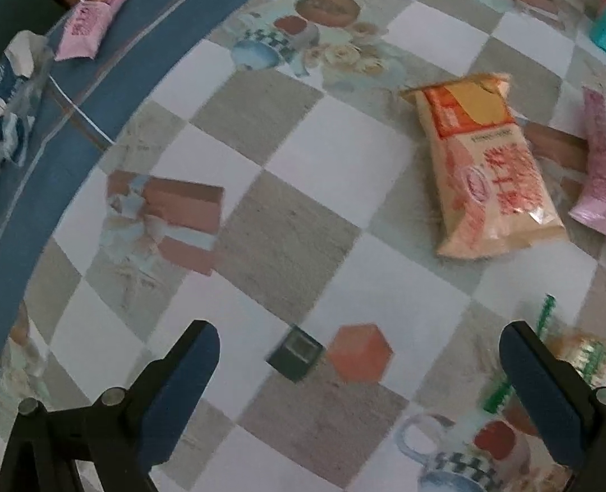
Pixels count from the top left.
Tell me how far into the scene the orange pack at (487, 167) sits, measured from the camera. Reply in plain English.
In this image, the depth of the orange pack at (487, 167) is roughly 13.9 cm.
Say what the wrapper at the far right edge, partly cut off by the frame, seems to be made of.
The pink wrapper seems to be made of thin plastic film.
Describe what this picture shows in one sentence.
A gripper's two dark fingers reach over a checkered tablecloth that has wrapped snacks and two small blocks, one dark green and one orange, lying on it.
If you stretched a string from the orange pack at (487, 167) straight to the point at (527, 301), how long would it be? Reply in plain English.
distance from the orange pack at (487, 167) to the point at (527, 301) is roughly 7.6 cm
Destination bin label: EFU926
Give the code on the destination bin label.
EFU926
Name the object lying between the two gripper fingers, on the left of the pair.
It is a small dark green block.
